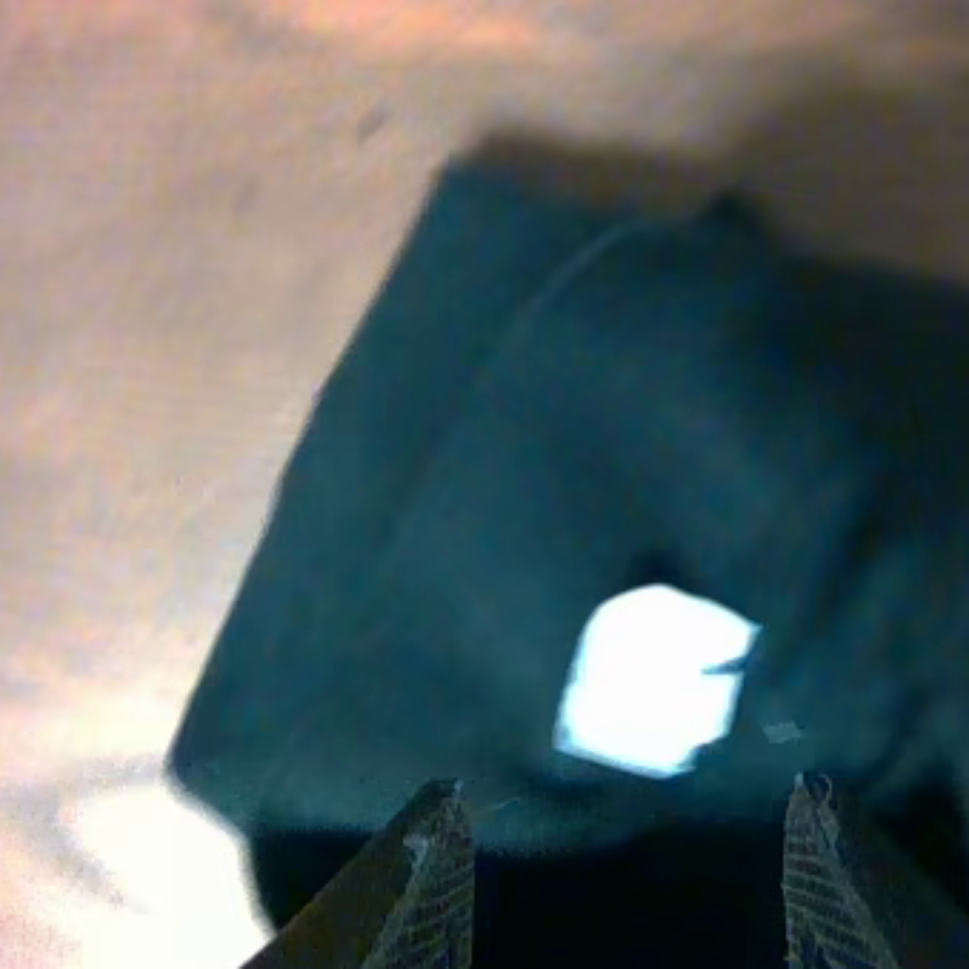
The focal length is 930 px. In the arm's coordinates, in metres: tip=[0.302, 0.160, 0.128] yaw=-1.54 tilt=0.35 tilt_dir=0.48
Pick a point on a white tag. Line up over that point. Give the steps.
White tag: at (653, 673)
Going straight down, the gripper lands at: (696, 631)
Gap right in the image ~ -0.008 m
Gap up in the image ~ -0.010 m
Image right, in the arm's axes = (cos(yaw), sin(yaw)) = (cos(-1.54), sin(-1.54)) = (0.031, -1.000)
Image up, in the arm's axes = (-sin(yaw), cos(yaw)) = (1.000, 0.031)
Move = gap right * image right + gap up * image up = -0.008 * (0.031, -1.000) + (-0.010) * (1.000, 0.031) = (-0.010, 0.008) m
New position = tip + move = (0.302, 0.160) + (-0.010, 0.008) = (0.292, 0.168) m
Length of the move = sqrt((-0.010)**2 + 0.008**2) = 0.013 m
Lined up already (within 0.02 m)? 0.013 < 0.02, so yes
